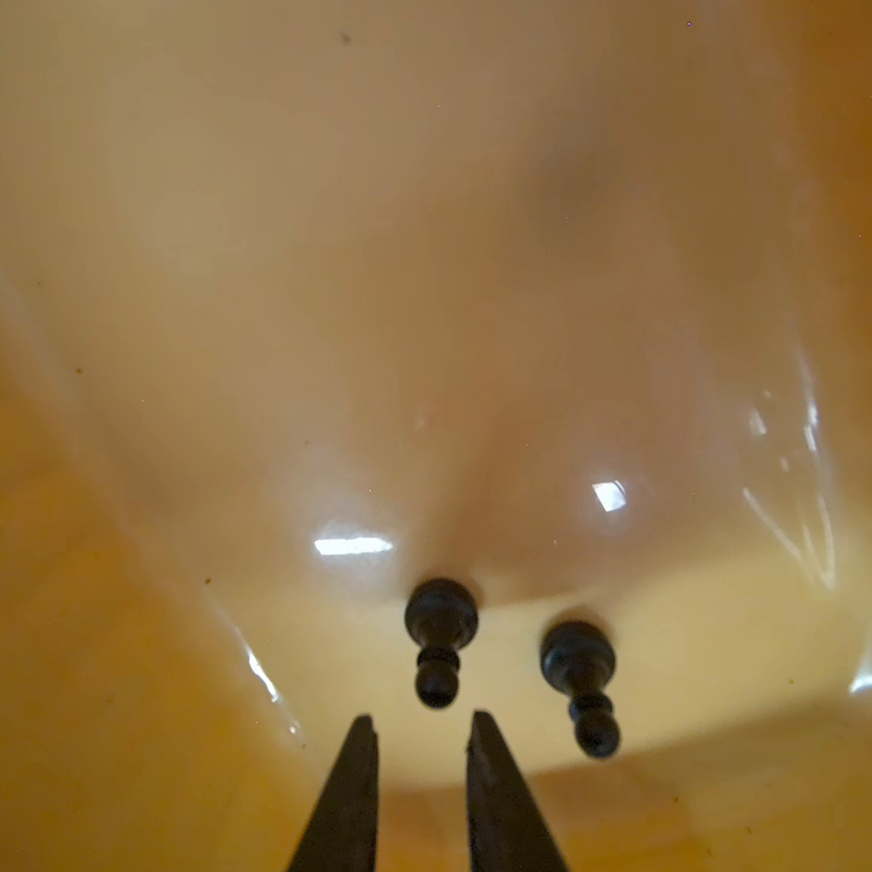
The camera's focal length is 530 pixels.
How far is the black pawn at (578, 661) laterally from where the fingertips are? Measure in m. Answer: Right: 0.034 m.
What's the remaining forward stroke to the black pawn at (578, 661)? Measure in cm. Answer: ~1.5 cm.
